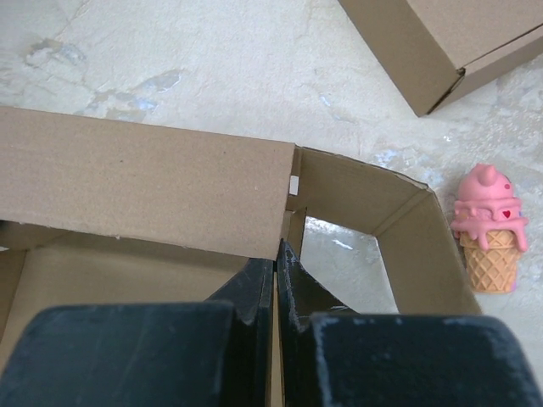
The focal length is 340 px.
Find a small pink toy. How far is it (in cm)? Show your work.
Pixel: (489, 224)
Edges: (471, 171), (512, 289)
Size in pixels = sqrt((512 - 471)**2 + (289 - 171)**2) = 125 px
Real size ~ 7.0 cm
Depth = focal length * real size / size in pixels = 340 * 7.0 / 125 = 19.0 cm
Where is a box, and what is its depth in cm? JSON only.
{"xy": [439, 48], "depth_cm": 17.9}
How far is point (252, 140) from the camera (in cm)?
13.5
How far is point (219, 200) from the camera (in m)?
0.125
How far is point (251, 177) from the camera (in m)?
0.128
